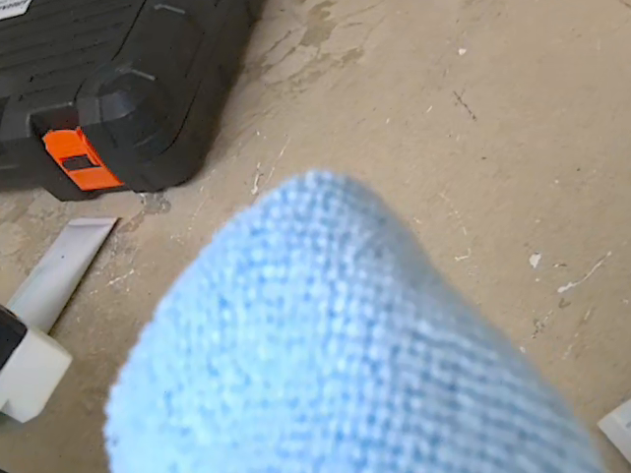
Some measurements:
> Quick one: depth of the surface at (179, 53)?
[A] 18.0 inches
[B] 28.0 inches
[A]
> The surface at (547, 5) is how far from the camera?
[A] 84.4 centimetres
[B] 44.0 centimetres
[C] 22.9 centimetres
[B]
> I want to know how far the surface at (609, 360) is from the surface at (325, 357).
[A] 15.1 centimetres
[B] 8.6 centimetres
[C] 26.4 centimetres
[C]
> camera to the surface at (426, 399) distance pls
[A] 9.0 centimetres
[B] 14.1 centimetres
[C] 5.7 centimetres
[C]
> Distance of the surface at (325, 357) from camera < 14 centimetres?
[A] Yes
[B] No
[A]
